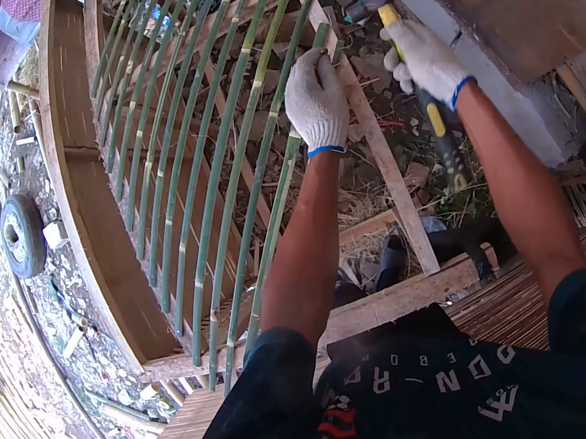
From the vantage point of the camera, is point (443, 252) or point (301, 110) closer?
point (301, 110)

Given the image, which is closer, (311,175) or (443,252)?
(311,175)

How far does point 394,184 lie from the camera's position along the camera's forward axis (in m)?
0.449

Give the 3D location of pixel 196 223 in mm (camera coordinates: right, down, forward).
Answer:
(-434, 24, 1360)

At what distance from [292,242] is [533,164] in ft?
0.978

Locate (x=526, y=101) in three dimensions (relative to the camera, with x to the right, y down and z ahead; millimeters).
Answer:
(800, -398, 803)

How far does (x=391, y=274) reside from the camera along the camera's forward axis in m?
1.262

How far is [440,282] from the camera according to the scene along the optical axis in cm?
45.9

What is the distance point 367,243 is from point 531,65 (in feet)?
2.999

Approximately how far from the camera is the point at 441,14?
84.8cm

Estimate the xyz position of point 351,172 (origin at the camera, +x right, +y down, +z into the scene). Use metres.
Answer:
(0.230, -0.186, 1.217)

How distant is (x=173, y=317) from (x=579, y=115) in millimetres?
1416

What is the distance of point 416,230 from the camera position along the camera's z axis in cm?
45.5

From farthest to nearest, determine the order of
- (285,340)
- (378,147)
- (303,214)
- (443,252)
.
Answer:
(443,252) > (378,147) > (303,214) > (285,340)

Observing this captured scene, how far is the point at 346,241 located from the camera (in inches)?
49.51

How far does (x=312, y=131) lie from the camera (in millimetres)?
414

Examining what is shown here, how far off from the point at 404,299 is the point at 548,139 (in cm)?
89.2

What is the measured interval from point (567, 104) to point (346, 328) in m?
1.091

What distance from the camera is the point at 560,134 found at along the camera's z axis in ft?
2.554

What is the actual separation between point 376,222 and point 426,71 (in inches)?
37.45

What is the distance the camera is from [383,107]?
1169mm

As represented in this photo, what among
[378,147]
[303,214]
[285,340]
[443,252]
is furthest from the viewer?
[443,252]

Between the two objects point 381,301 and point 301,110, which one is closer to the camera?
point 301,110
